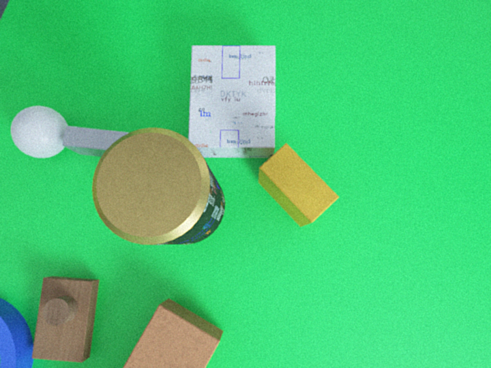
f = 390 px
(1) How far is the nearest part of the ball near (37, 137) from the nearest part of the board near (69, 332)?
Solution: 0.098 m
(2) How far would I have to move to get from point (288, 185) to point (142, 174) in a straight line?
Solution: 0.101 m
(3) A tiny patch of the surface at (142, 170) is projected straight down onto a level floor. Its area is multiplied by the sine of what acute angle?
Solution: 90 degrees
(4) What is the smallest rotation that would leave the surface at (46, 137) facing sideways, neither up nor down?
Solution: 42 degrees
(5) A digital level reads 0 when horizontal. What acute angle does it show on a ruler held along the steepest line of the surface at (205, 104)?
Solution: 0 degrees
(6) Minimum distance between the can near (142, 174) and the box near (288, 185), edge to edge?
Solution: 0.031 m
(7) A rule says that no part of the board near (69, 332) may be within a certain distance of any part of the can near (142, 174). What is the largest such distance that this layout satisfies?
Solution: 0.062 m
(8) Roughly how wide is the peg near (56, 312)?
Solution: 0.020 m
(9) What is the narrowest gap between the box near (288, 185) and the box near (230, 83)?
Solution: 0.007 m
